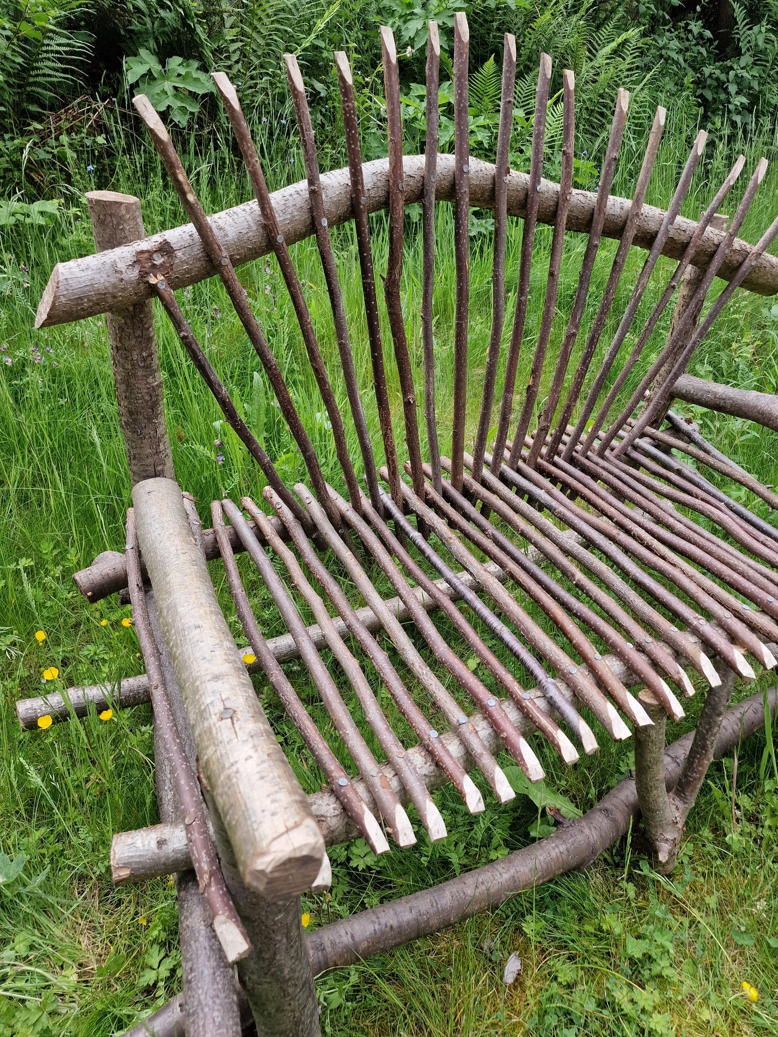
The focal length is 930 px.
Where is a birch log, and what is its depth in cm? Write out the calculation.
Position in the image: (278, 650)
Opposite edges: (21, 721), (535, 559)
Size in the image = sqrt((535 - 21)^2 + (721 - 559)^2) = 539 px
Physical size ≈ 78.2 cm
Distance = focal length * physical size / size in the image = 930 * 78.2 / 539 = 134.9 cm
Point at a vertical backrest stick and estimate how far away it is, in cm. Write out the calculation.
Position in the image: (460, 248)
Opposite edges: (460, 12), (460, 488)
Size in the image = 488 - 12 = 476 px
Physical size ≈ 62.8 cm
Distance = focal length * physical size / size in the image = 930 * 62.8 / 476 = 122.7 cm
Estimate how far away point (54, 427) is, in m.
1.742
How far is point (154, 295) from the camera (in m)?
1.089
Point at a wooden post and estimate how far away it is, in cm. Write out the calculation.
Position in the image: (134, 346)
Opposite edges: (111, 191), (153, 477)
Size in the image = sqrt((153 - 111)^2 + (477 - 191)^2) = 289 px
Physical size ≈ 35.5 cm
Distance = focal length * physical size / size in the image = 930 * 35.5 / 289 = 114.2 cm
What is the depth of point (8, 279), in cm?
192.5
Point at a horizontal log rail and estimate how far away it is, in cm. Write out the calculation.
Position in the image: (331, 808)
Opposite edges: (115, 874), (696, 642)
Size in the image = sqrt((696 - 115)^2 + (874 - 642)^2) = 626 px
Physical size ≈ 64.5 cm
Distance = focal length * physical size / size in the image = 930 * 64.5 / 626 = 95.8 cm
